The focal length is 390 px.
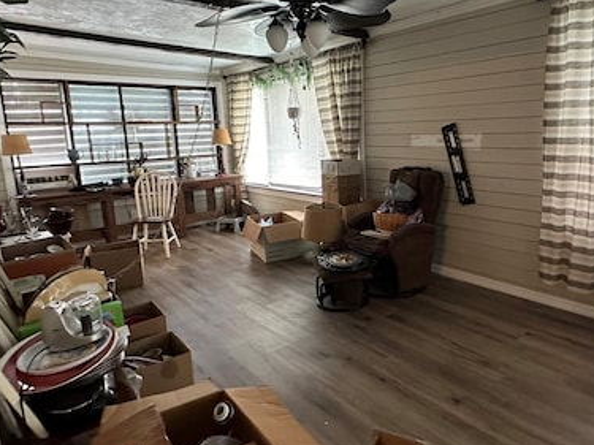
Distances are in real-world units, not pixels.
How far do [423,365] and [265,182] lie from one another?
4.52 m

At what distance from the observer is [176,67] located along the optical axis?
20.4 ft

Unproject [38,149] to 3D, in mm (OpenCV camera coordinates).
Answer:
(-3285, -974, 5450)

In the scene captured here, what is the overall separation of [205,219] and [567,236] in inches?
201

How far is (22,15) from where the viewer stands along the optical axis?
3.80m

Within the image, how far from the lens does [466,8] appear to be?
3203 millimetres

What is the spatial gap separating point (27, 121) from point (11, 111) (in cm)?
18

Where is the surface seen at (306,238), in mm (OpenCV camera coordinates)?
(127, 144, 4031)

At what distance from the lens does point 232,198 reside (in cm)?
670

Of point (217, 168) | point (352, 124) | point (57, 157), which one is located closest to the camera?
point (352, 124)

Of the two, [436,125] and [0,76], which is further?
[436,125]

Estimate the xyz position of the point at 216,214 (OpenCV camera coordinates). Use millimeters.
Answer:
(-1267, -161, 6653)

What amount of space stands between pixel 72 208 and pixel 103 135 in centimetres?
119

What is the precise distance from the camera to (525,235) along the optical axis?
3.13 metres

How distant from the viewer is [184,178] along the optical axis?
250 inches

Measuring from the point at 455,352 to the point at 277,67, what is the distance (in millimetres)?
4448

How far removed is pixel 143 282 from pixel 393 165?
284 cm

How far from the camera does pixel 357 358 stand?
2.54 metres

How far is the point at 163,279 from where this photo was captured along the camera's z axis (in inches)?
168

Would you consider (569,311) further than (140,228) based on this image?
No

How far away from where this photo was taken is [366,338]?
9.16 feet

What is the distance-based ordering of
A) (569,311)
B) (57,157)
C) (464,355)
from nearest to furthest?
(464,355) → (569,311) → (57,157)

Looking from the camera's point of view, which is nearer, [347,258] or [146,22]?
[347,258]
